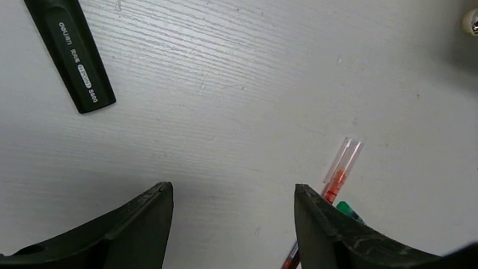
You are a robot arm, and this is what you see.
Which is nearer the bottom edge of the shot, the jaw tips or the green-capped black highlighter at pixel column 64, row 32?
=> The jaw tips are closer to the bottom edge than the green-capped black highlighter at pixel column 64, row 32.
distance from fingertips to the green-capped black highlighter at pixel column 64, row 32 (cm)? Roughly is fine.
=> 14 cm from the fingertips.
